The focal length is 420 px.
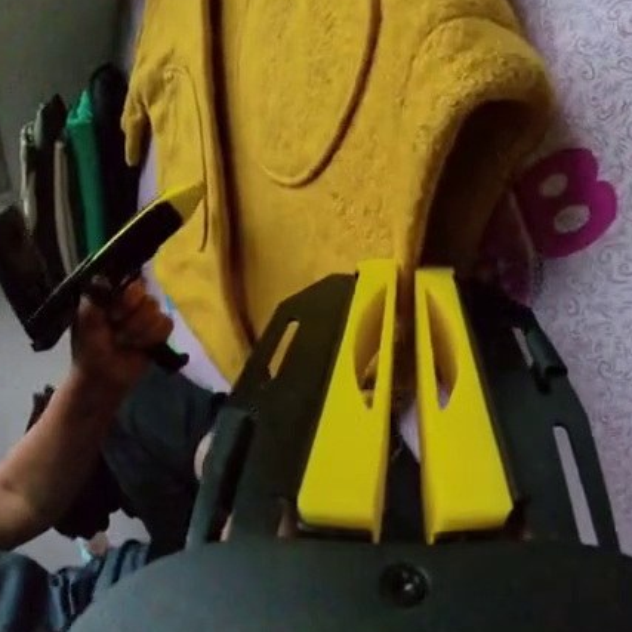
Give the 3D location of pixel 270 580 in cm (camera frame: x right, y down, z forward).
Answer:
(-0.7, 3.5, 5.1)

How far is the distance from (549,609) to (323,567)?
3.0 cm

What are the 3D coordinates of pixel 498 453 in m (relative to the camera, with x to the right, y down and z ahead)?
(0.030, 0.025, 0.066)

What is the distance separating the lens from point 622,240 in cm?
10.8

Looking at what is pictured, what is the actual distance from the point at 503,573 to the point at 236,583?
0.04 metres

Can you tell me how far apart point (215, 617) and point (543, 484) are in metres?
0.05

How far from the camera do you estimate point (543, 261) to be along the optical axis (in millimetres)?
135

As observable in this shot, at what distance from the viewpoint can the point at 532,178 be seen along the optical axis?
130 millimetres

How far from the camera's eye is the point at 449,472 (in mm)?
65

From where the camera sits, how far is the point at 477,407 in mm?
73

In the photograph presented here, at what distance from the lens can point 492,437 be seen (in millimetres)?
68

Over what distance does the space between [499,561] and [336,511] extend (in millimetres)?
26

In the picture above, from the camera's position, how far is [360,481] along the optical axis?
66 millimetres

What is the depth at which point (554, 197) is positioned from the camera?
0.12 meters

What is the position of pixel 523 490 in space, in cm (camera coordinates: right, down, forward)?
(3.3, 3.0, 6.0)

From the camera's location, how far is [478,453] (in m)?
0.07
